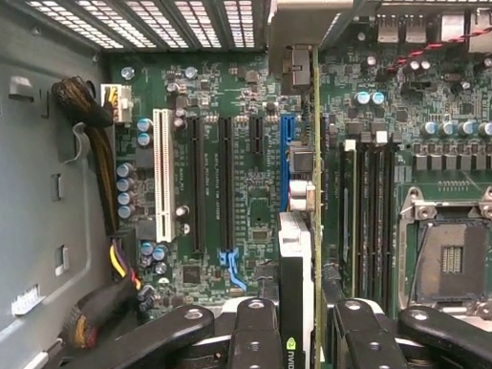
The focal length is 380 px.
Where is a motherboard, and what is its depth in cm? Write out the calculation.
Position in the image: (423, 138)
Endpoints: (340, 274), (342, 46)
Size in pixels = √((342 − 340)² + (274 − 46)²) = 228 px
Real size ≈ 15.6 cm
Distance = focal length × real size / size in pixels = 380 × 15.6 / 228 = 26.0 cm
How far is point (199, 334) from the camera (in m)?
0.094
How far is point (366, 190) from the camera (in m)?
0.257
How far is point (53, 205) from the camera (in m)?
0.191
